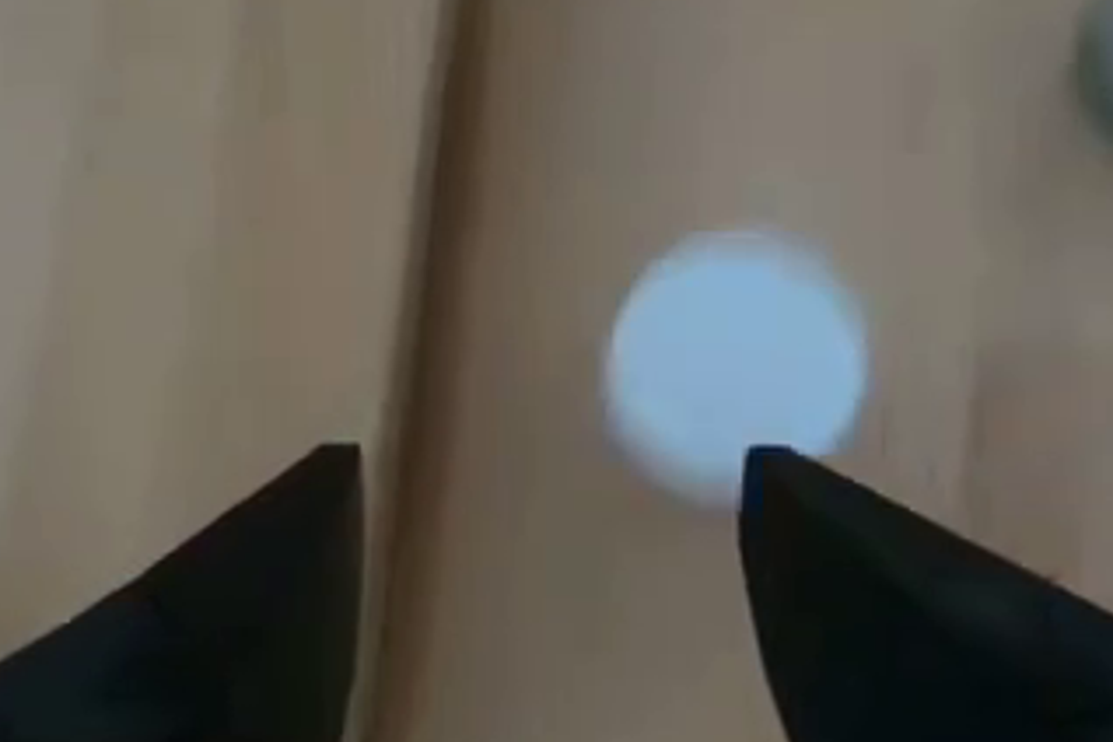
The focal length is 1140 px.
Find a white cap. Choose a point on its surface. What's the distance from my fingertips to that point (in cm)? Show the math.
Where the fingertips would meet: pixel (575, 510), depth ≈ 11.0 cm
White cap: pixel (736, 341), depth ≈ 17.3 cm
Ahead = object depth − fingertip depth = 17.3 − 11.0 = 6.3 cm
Right of the fingertips ≈ 3.0 cm
Down from the fingertips ≈ -1.5 cm
Total distance = √(ahead² + right² + down²) = √(6.3² + 3.0² + (-1.5)²) = 7.1 cm
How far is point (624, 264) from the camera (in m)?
0.258
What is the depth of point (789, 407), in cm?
16.9
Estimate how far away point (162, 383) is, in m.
0.232
